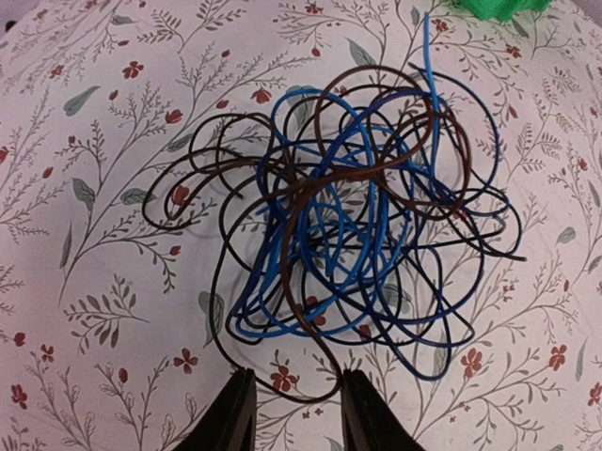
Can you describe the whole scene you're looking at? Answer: A tangled heap of blue, brown and dark wires or cords lies on a pale surface printed with red flowers and grey-green leaves. The dark tips of your gripper reach in from the bottom, close to a loop of brown cord. Part of a bright green object shows at the top edge.
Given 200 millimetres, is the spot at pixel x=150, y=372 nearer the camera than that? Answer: yep
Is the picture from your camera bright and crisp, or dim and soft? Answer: It is rather dim and slightly soft, with darker areas towards the edges.
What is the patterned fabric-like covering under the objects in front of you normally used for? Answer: If it is a tablecloth, as it appears to be, it is normally used to cover, protect and decorate a surface.
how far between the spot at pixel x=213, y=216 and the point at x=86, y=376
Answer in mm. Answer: Somewhere around 119 millimetres.
